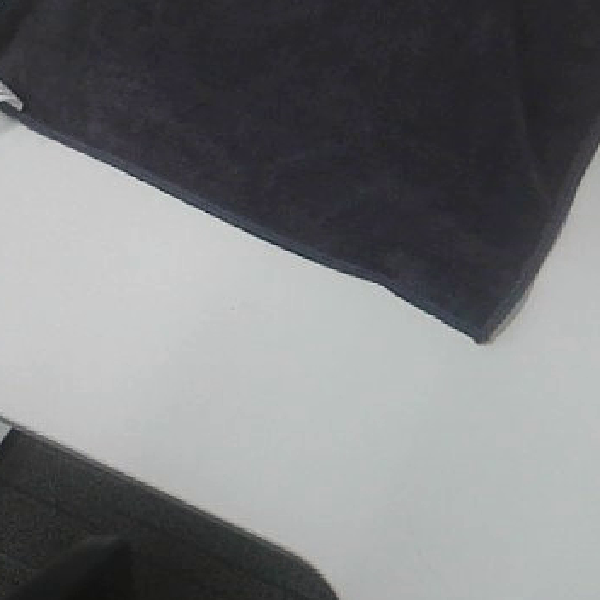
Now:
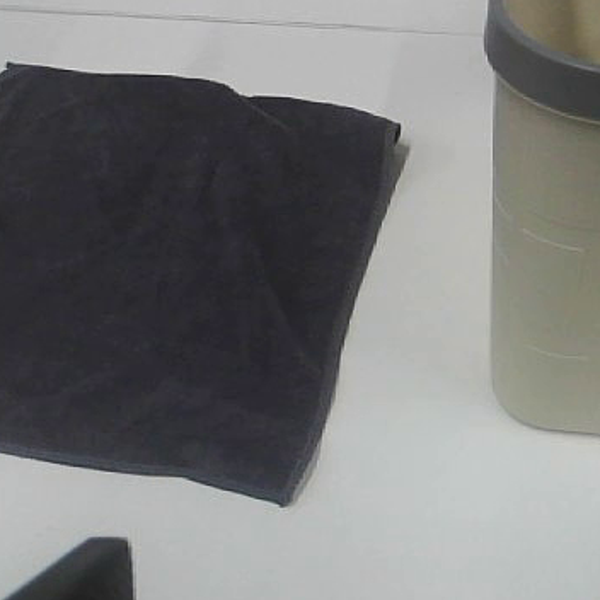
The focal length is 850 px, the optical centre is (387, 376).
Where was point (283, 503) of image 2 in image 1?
[480, 340]
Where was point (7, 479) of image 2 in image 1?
[210, 244]
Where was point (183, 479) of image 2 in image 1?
[381, 288]
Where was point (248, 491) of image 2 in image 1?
[445, 318]
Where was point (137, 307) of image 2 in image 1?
[367, 81]
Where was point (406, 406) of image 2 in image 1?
out of view
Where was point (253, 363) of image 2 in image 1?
[479, 174]
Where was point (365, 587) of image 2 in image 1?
[548, 452]
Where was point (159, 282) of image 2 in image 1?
[396, 55]
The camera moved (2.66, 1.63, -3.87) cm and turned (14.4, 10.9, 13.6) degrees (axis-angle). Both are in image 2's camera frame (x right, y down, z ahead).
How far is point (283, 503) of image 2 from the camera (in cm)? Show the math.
Match in image 1: (480, 340)
Lens distortion: small
With the camera's turn undone = (480, 340) rotated by (-14.4, -10.9, -13.6) degrees = (333, 553)
Disparity in x = 333 - 283 = 50 px
Pixels from centre = 333 - 387 = -54 px
Depth = (focal length × move right - pixels from centre × move ahead) / disparity = (850 × 2.66 - (-54) × (-3.87)) / 50 = (2261 - 208.98) / 50 = 2052.02 / 50 = 41.0 cm
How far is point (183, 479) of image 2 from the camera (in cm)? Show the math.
Match in image 1: (381, 288)
Lens distortion: small
With the camera's turn undone = (381, 288) rotated by (-14.4, -10.9, -13.6) degrees = (222, 526)
Disparity in y = 526 - 479 = 47 px
Pixels from centre = 526 - 376 = 150 px
Depth = (focal length × move down - pixels from centre × move ahead) / disparity = (850 × 1.63 - 150 × (-3.87)) / 47 = (1385.5 - (-580.5)) / 47 = 1966 / 47 = 41.8 cm
